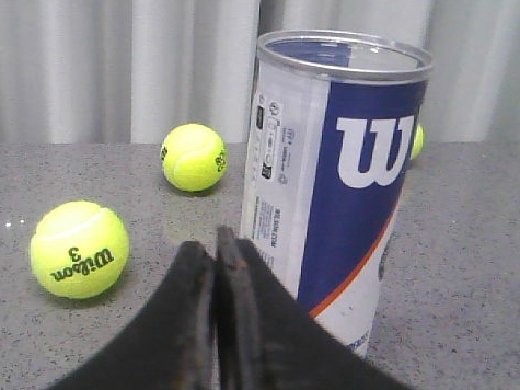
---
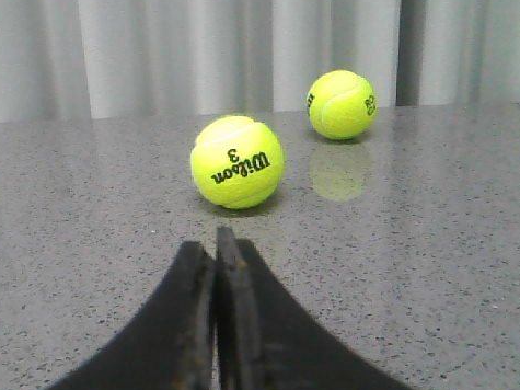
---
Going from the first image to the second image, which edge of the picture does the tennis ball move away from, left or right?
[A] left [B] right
A

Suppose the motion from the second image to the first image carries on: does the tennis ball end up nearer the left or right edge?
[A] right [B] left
B

